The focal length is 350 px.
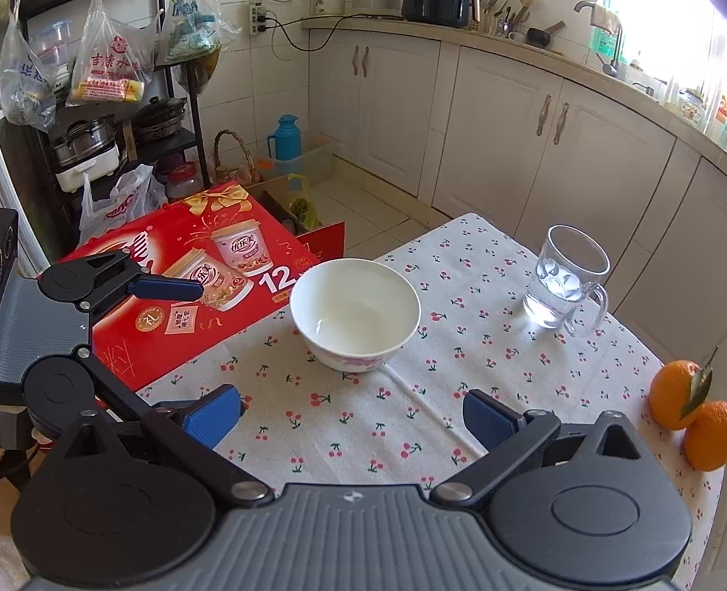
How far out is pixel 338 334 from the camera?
33.3 cm

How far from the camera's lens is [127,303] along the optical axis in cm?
37.3

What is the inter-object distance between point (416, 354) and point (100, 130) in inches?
45.04

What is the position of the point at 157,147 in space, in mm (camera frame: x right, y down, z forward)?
(-739, -546, 1021)

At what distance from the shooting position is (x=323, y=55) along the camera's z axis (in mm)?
1367

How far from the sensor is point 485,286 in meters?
0.400

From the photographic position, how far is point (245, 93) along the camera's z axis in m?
1.359

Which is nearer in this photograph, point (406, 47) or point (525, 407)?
point (525, 407)

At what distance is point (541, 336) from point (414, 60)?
116.9 centimetres

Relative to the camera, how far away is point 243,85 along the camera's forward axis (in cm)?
132.7

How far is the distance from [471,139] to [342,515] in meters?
1.259

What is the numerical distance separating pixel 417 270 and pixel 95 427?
14.54 inches

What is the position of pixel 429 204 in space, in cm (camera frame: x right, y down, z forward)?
(27.3, -38.0, 139.9)

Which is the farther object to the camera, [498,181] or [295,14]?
[295,14]

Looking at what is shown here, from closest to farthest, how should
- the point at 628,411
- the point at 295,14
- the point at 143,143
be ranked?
1. the point at 628,411
2. the point at 143,143
3. the point at 295,14

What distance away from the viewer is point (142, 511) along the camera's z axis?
4.2cm

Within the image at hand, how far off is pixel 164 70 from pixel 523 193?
1463 millimetres

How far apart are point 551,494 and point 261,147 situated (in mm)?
1766

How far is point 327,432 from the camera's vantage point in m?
0.265

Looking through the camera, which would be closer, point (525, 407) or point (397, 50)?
point (525, 407)

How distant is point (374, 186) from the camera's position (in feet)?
5.208

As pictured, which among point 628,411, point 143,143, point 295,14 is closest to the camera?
point 628,411

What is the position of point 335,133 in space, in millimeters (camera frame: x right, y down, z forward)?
(-137, -816, 1611)
